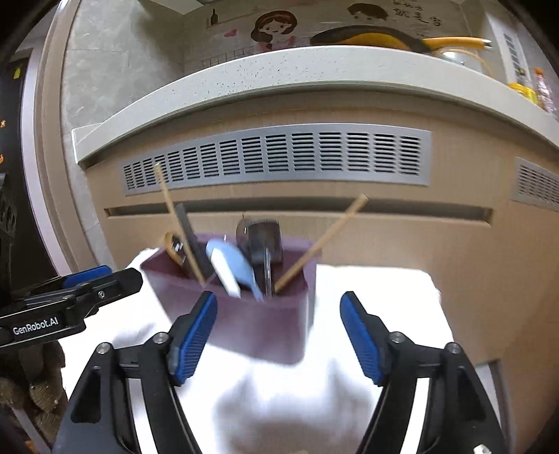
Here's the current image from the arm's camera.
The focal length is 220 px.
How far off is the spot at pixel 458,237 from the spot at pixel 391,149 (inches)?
about 7.4 in
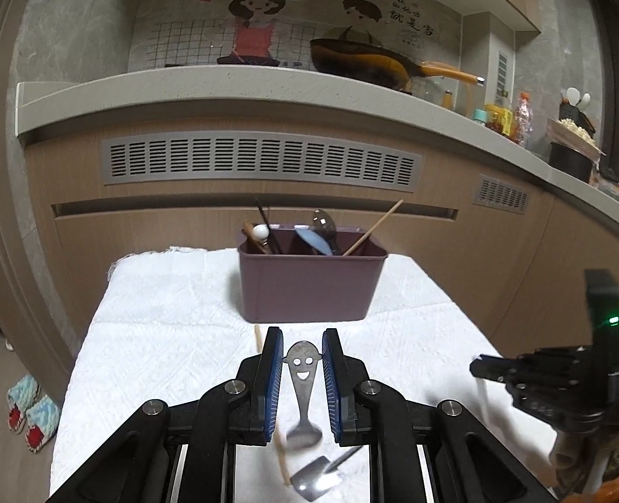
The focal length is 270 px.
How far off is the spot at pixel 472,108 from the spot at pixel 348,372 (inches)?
about 49.7 in
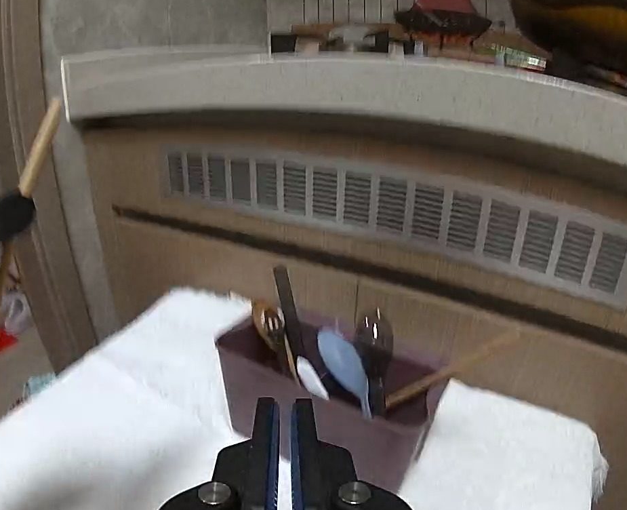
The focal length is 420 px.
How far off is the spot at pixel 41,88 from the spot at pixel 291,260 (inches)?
about 18.9 in
